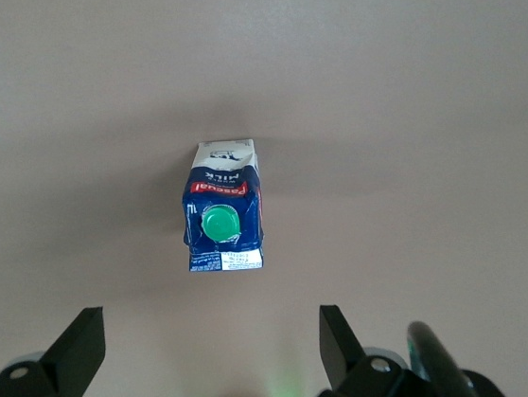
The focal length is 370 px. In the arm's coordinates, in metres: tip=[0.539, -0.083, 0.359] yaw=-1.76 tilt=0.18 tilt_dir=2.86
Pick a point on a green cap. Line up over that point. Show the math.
Green cap: at (220, 220)
Going straight down, the gripper lands at: (227, 165)
Gap right in the image ≈ -0.004 m
Gap up in the image ≈ -0.023 m
Image right, in the arm's axes = (cos(yaw), sin(yaw)) = (cos(-1.76), sin(-1.76)) = (-0.188, -0.982)
Image up, in the arm's axes = (-sin(yaw), cos(yaw)) = (0.982, -0.188)
Move = gap right × image right + gap up × image up = -0.004 × (-0.188, -0.982) + (-0.023) × (0.982, -0.188) = (-0.022, 0.008) m
New position = tip + move = (0.539, -0.083) + (-0.022, 0.008) = (0.517, -0.075) m
Length of the move = √((-0.022)² + 0.008²) = 0.023 m
Lined up already (within 0.02 m)? 0.023 ≥ 0.02, so no
